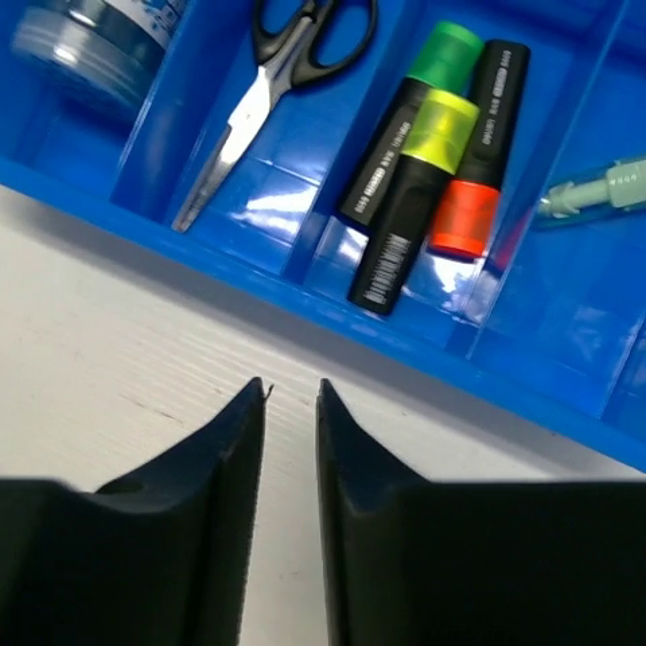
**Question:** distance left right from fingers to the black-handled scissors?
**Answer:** 0.008 meters to the left

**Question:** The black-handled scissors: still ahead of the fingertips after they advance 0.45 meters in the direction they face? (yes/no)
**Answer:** no

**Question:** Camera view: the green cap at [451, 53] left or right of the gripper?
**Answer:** right

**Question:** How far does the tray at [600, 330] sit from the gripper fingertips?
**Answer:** 0.183 meters

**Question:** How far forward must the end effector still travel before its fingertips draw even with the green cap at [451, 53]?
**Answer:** 0.179 meters

